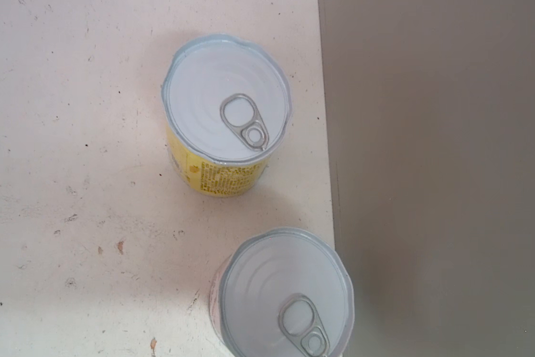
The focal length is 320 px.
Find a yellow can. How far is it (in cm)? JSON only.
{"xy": [225, 93], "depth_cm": 18.1}
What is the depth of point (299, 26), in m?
0.275
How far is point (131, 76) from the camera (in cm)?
23.4
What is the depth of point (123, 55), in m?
0.236
